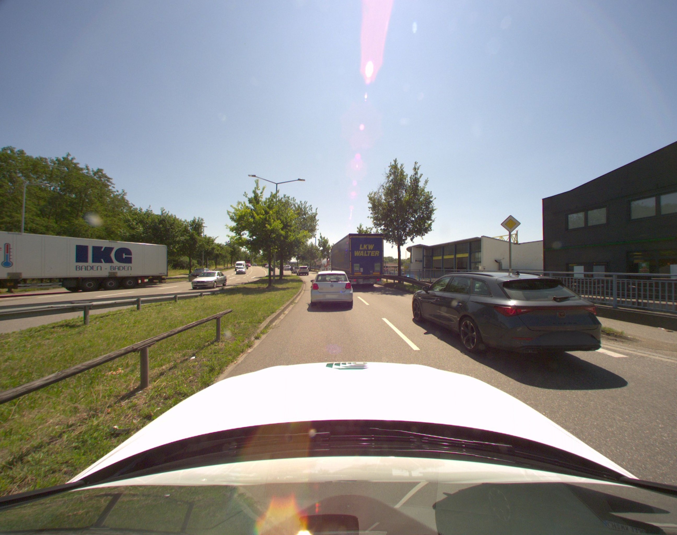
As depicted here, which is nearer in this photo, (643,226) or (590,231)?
(643,226)

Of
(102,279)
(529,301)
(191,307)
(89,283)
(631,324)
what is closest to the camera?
(529,301)

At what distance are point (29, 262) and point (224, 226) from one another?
40.5 feet

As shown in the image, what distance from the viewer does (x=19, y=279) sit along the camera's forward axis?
632 inches

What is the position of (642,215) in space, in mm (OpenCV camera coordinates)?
(16489, -2745, 13964)

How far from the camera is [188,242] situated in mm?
36233

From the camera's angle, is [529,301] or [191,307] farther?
[191,307]

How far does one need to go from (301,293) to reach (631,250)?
19.2 meters

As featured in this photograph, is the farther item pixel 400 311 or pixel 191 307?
pixel 191 307

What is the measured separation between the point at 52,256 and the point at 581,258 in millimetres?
35830

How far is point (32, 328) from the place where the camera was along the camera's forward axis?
627 cm

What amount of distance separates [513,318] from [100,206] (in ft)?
141

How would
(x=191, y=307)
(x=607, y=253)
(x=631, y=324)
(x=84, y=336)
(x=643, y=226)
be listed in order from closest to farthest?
(x=84, y=336), (x=631, y=324), (x=191, y=307), (x=643, y=226), (x=607, y=253)

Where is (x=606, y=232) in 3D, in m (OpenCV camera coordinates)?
(16.08, -2.04, 15.48)

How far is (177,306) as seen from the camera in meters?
9.80

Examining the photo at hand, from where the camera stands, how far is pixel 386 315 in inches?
316

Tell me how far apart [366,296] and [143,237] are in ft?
81.8

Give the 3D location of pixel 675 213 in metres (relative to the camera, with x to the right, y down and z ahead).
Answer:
(16.63, -2.61, 12.67)

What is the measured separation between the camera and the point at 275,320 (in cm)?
747

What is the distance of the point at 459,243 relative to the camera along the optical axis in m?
36.3

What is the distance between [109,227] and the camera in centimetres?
3243

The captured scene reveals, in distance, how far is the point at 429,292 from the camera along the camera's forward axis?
256 inches

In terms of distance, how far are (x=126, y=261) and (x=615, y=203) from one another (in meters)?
35.4
